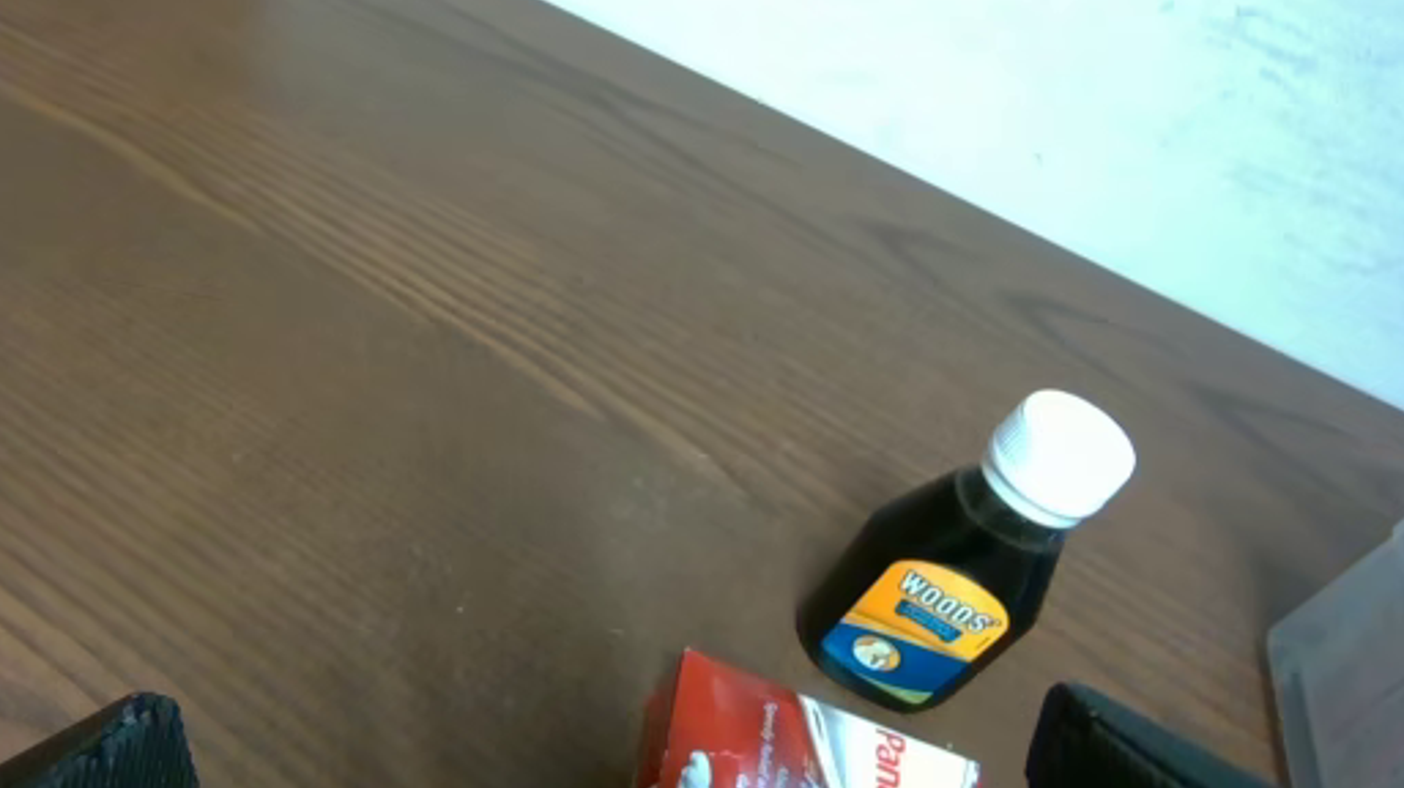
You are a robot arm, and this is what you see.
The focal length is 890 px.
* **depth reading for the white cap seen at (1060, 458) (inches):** 8
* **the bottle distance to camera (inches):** 10
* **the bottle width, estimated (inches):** 2
